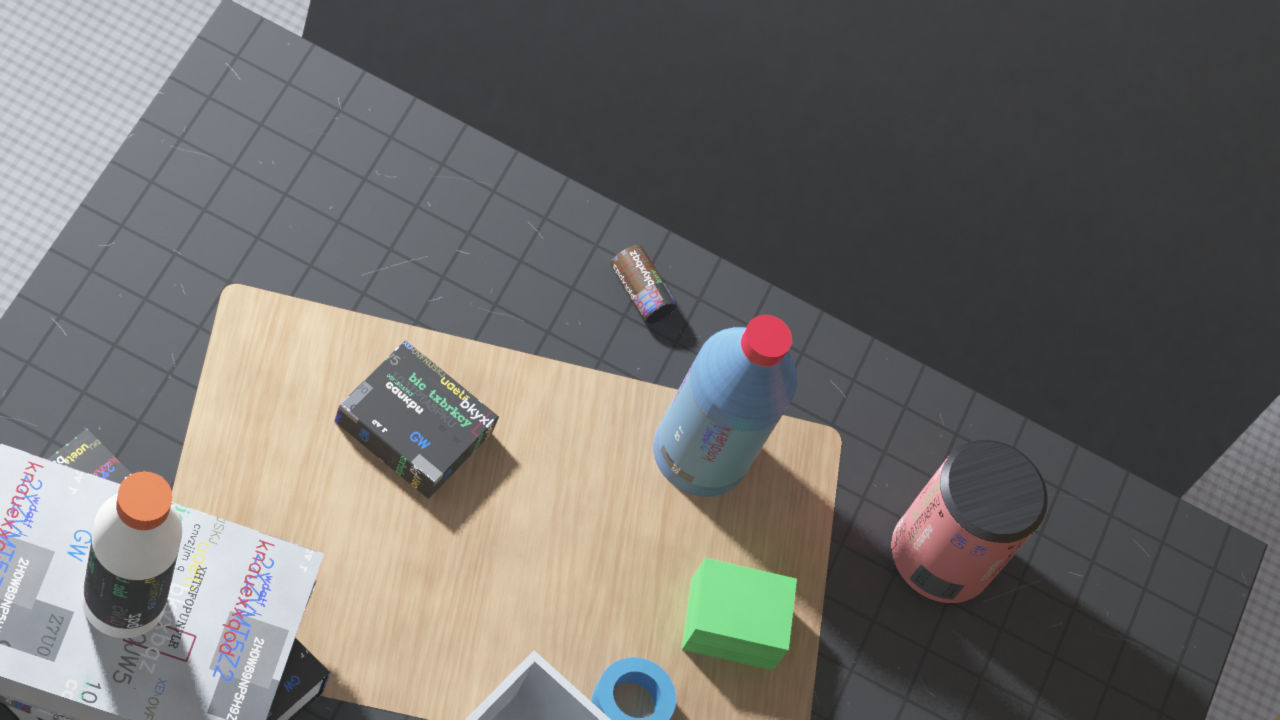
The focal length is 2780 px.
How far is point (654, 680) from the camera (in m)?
1.793
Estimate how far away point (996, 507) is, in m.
1.808
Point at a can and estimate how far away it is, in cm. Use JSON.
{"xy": [969, 521], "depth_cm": 179.8}
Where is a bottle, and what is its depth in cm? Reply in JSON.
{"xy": [726, 407], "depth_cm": 178.2}
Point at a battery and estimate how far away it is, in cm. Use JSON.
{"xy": [643, 284], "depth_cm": 192.4}
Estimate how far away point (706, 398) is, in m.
1.788
